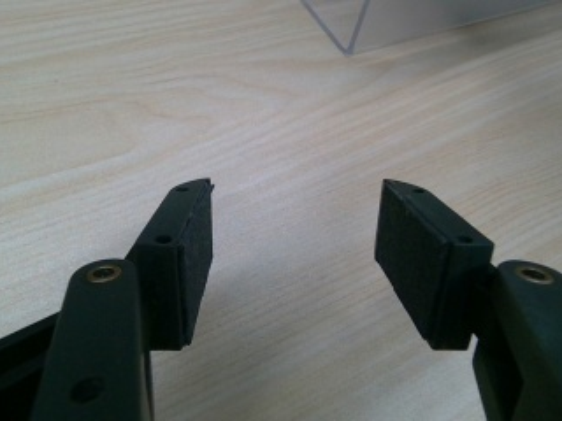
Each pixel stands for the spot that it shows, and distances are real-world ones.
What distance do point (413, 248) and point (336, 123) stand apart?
9.1cm

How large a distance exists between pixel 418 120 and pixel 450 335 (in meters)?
0.12

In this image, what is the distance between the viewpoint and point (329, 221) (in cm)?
13.7

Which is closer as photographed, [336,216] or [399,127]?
[336,216]

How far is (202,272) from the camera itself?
9.5 cm

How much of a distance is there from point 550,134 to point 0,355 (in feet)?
0.70

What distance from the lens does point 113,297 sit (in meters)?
0.07

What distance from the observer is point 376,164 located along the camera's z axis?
0.504 feet

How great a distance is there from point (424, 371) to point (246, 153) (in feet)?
0.31

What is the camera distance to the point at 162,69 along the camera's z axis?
16.1 centimetres

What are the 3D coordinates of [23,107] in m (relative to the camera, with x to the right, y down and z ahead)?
(-0.098, -0.039, 0.141)

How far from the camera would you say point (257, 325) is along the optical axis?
116 mm

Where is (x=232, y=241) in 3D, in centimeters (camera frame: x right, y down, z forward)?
(-1.6, 1.0, 12.8)

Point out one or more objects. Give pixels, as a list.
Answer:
- clear stand [355,27]

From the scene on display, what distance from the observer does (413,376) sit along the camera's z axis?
0.377 ft

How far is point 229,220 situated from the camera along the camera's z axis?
131mm

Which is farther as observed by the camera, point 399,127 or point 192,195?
point 399,127
